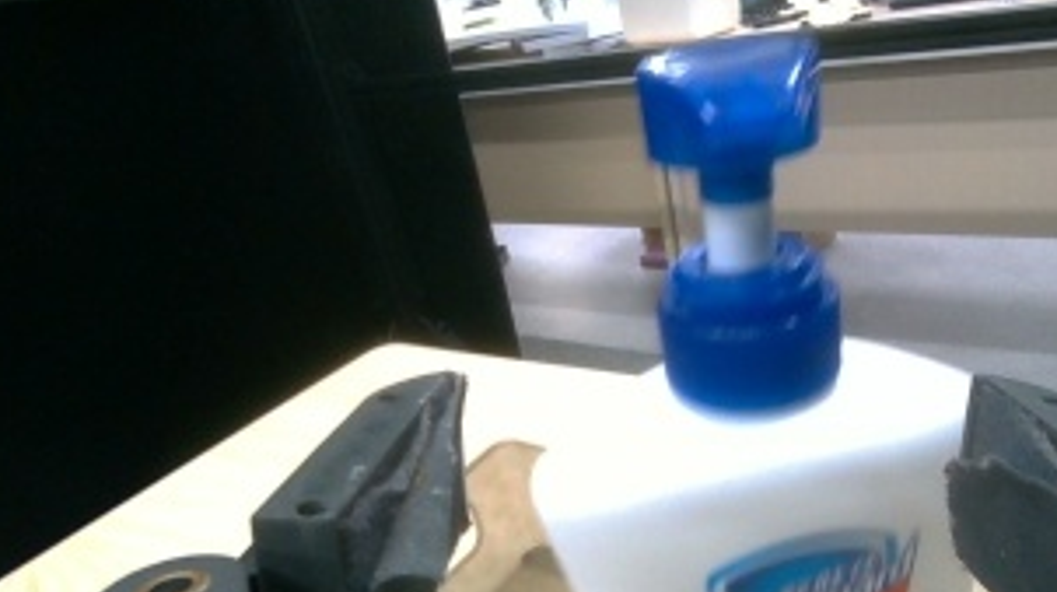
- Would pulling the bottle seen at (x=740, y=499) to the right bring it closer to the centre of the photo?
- No.
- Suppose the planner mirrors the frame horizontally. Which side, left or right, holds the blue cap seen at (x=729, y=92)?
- Left.
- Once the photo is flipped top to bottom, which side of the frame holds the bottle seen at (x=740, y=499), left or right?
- Right.
